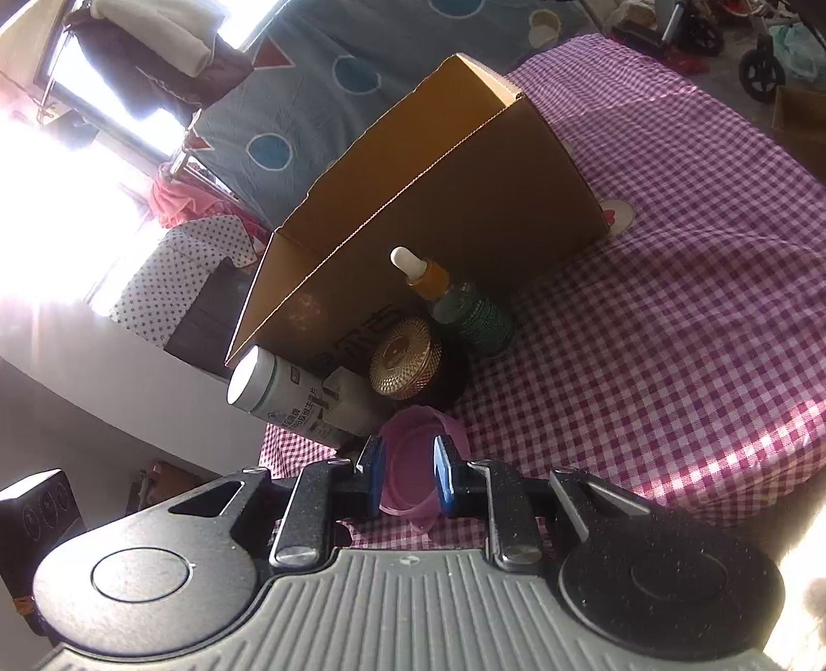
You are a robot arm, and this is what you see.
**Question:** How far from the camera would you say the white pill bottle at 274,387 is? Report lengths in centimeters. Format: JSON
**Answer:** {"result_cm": 26.4}

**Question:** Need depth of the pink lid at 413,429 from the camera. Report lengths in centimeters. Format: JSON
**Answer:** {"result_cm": 25.0}

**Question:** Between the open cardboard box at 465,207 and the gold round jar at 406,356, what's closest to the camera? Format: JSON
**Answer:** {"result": "open cardboard box"}

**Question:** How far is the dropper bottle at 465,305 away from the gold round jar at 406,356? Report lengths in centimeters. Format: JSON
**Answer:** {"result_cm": 5.1}

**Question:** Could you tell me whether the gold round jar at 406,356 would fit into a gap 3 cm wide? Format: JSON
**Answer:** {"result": false}

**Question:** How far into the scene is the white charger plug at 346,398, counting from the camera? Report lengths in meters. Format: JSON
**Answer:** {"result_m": 0.263}

